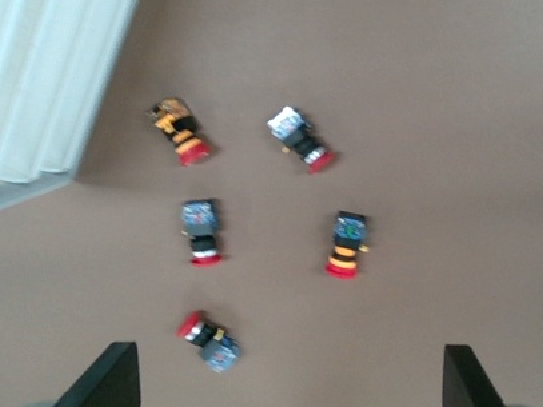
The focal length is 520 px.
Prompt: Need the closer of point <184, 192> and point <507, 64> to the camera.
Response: Point <507, 64>.

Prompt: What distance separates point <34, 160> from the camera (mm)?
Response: Roughly 574mm.

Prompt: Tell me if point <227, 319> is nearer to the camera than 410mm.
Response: No.

